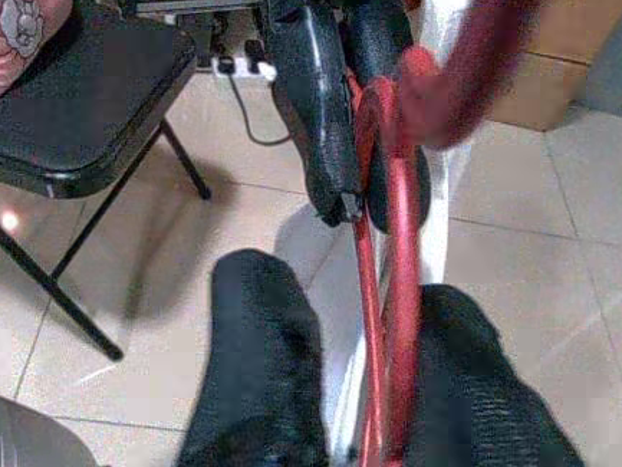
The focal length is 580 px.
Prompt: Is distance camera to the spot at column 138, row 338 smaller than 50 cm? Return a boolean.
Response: False

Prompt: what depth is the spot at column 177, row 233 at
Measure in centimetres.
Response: 118.5 cm or so.

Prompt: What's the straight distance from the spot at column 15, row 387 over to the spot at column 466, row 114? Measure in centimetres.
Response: I get 103.3 cm.

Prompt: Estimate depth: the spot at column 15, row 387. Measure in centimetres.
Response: That's 92.9 cm.

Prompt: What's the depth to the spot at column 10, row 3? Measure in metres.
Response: Its depth is about 0.767 m.

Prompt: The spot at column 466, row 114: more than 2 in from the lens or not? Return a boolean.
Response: True

